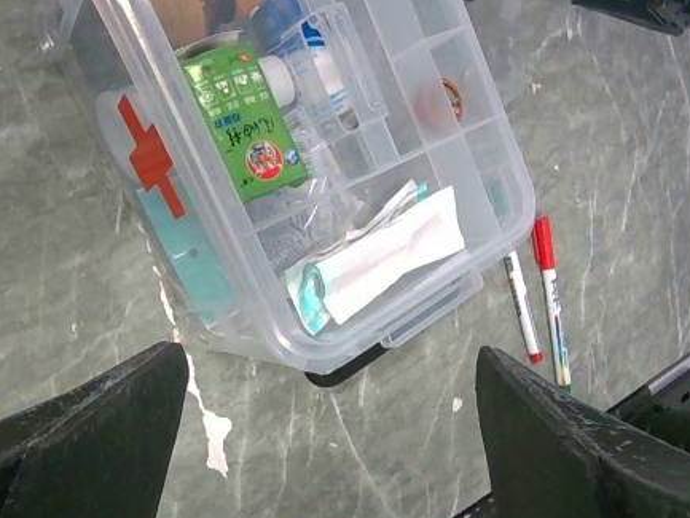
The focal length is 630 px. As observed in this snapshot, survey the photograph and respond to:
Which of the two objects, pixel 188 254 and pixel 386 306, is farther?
pixel 188 254

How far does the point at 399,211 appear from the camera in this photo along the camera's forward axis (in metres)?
0.28

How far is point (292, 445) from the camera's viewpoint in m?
0.37

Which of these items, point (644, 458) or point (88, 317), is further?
point (88, 317)

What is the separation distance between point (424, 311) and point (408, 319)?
1.0cm

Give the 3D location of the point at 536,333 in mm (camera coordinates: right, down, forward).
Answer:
(148, 58, 479)

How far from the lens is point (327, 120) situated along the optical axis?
271 millimetres

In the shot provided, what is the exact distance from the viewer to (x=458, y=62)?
30.1 cm

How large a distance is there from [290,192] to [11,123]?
154 millimetres

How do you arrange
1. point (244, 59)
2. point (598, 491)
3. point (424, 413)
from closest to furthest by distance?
1. point (598, 491)
2. point (244, 59)
3. point (424, 413)

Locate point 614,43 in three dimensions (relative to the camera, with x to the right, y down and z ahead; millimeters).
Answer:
(249, -198, 576)

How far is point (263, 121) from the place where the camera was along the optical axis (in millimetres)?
240

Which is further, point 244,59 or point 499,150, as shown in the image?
point 499,150

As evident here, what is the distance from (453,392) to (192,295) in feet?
0.69

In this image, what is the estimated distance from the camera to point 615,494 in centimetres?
7.2

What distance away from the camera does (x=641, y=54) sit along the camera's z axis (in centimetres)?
59.9

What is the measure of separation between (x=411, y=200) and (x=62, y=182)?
17.7cm

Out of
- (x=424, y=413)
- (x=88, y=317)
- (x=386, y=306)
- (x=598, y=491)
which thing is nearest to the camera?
(x=598, y=491)

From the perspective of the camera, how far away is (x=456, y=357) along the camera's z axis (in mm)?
443

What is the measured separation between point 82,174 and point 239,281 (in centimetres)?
14.2

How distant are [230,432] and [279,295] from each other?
0.489 ft

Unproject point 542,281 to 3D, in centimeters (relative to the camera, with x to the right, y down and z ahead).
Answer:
(15.7, 1.8, 49.3)

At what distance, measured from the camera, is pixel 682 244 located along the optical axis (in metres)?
0.61
